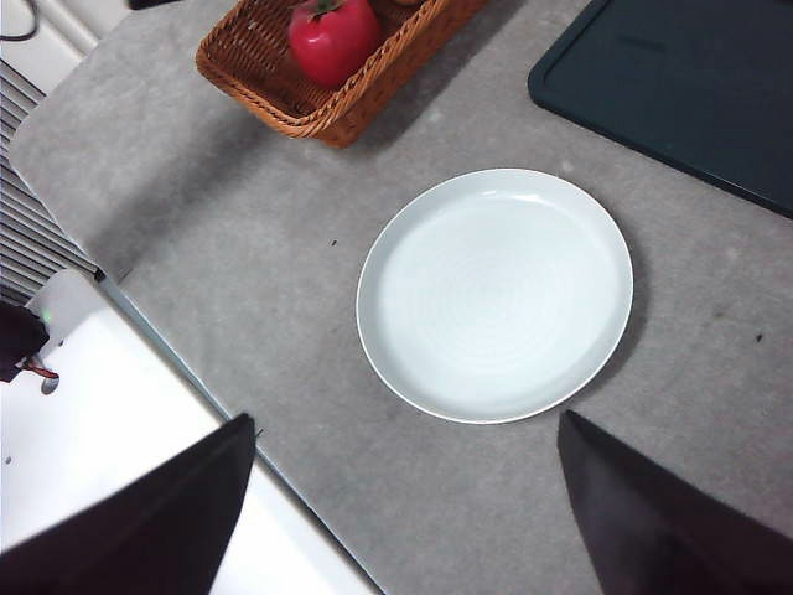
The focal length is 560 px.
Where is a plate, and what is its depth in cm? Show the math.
Pixel: (496, 294)
Edge pixels: (356, 296), (632, 296)
Size in the image = 632 − 356 = 276 px
True size ≈ 18.4 cm
Distance = focal length × true size ÷ size in the image = 560 × 18.4 ÷ 276 = 37.3 cm
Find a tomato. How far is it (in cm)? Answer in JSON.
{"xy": [332, 37], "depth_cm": 44.8}
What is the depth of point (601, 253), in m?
0.365
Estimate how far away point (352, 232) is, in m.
0.449
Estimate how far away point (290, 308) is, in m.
0.441
